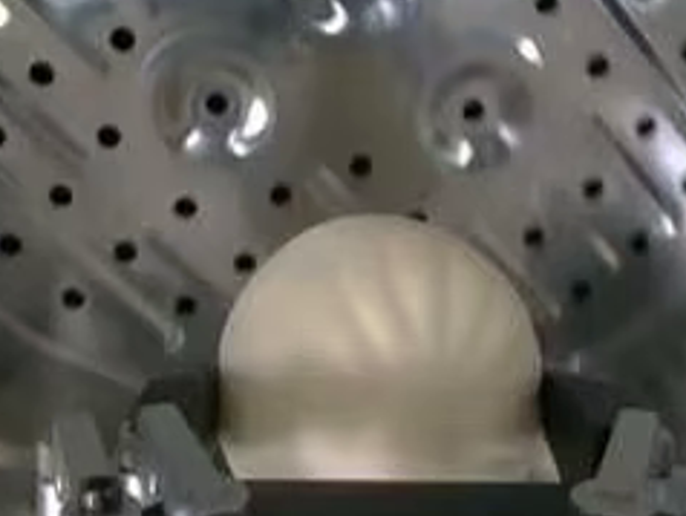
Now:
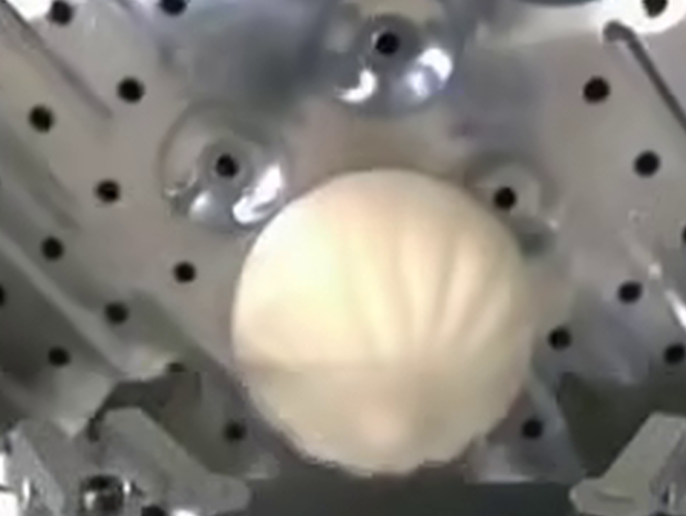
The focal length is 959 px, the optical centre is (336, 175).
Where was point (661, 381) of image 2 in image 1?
[631, 265]
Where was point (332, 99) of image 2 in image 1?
[310, 32]
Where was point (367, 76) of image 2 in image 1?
[339, 8]
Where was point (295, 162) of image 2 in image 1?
[279, 95]
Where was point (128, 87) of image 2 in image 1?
[119, 38]
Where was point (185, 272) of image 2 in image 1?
[186, 208]
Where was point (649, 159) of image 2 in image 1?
[600, 63]
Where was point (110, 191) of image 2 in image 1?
[110, 137]
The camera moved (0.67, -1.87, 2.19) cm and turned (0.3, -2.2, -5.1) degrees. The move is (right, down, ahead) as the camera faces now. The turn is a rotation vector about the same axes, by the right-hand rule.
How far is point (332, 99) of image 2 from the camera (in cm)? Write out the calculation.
Same point in image 1: (310, 32)
Lens distortion: small
Corrected for the turn = (310, 32) rotated by (-0.3, 2.2, 5.1) degrees = (359, 37)
Shift in y = 37 - 99 = -62 px
Pixels from centre = 37 - 175 = -138 px
Depth = (focal length · move down - pixels from centre · move ahead) / shift = (959 · (-1.87) - (-138) · 2.19) / (-62) = (-1793.33 - (-302.22)) / (-62) = -1491.11 / (-62) = 24.1 cm
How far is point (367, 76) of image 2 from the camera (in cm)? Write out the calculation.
Same point in image 1: (339, 8)
Lens distortion: small
Corrected for the turn = (339, 8) rotated by (-0.3, 2.2, 5.1) degrees = (390, 16)
Shift in y = 16 - 76 = -60 px
Pixels from centre = 16 - 175 = -159 px
Depth = (focal length · move down - pixels from centre · move ahead) / shift = (959 · (-1.87) - (-159) · 2.19) / (-60) = (-1793.33 - (-348.21)) / (-60) = -1445.12 / (-60) = 24.1 cm
